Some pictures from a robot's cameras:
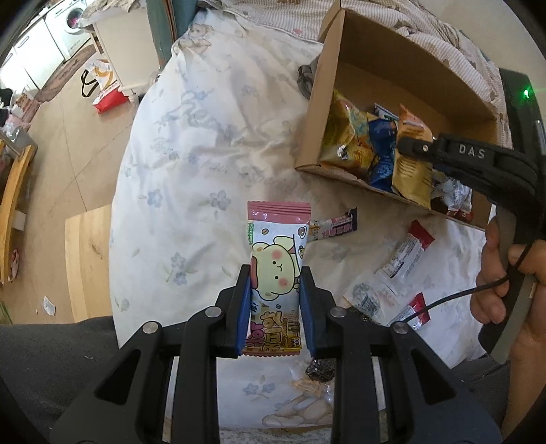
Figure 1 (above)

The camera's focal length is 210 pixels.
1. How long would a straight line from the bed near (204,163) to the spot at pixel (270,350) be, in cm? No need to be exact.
20
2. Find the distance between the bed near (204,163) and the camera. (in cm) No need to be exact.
22
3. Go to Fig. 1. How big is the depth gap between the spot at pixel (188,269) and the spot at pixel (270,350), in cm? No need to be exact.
9
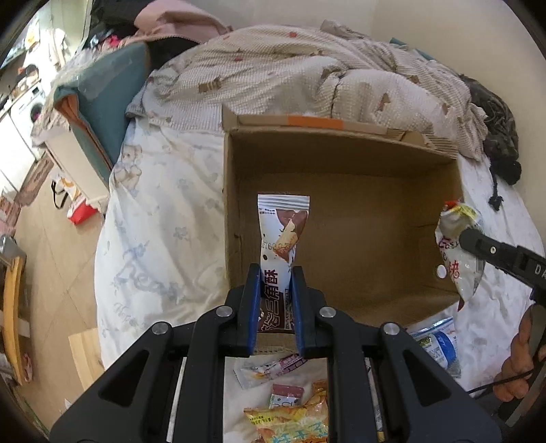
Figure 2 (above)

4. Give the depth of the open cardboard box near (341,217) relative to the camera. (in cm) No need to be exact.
27
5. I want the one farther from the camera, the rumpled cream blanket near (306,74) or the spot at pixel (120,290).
rumpled cream blanket near (306,74)
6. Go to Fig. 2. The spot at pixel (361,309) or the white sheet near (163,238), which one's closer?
spot at pixel (361,309)
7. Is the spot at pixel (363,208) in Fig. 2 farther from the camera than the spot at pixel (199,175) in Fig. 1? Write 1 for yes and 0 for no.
1
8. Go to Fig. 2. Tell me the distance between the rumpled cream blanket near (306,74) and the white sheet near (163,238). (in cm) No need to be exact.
44
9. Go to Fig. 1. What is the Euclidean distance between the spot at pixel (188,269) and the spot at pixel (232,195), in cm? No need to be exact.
9
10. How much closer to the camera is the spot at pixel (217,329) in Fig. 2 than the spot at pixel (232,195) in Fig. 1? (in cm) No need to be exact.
15
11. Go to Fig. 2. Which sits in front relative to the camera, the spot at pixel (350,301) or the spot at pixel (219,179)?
spot at pixel (350,301)
